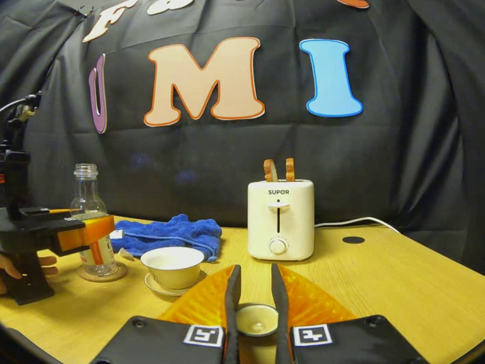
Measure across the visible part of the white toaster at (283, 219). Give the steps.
True span ≈ 12.6 cm
Edges: (247, 219), (314, 219)
Span in the image = 314 − 247 = 67 px
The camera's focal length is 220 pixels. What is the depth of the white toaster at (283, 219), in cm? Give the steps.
Depth = focal length × true span / span in the image = 220 × 12.6 / 67 = 41.4 cm
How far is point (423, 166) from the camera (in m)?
0.529
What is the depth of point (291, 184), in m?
0.380
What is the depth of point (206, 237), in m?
0.443
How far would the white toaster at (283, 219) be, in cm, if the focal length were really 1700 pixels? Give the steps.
Depth = focal length × true span / span in the image = 1700 × 12.6 / 67 = 319.7 cm
